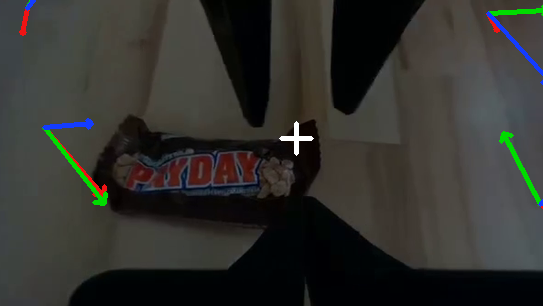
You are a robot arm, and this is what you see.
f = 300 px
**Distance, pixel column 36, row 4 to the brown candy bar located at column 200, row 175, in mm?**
147

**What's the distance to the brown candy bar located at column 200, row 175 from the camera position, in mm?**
112

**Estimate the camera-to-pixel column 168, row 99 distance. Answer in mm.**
152

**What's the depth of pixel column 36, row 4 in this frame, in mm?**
166

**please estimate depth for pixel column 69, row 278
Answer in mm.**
116

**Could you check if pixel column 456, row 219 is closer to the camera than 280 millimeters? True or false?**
true

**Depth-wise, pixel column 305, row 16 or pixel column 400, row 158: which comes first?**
pixel column 400, row 158

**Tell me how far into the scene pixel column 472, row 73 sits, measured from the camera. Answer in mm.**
187

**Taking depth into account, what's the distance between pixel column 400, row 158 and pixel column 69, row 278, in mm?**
159

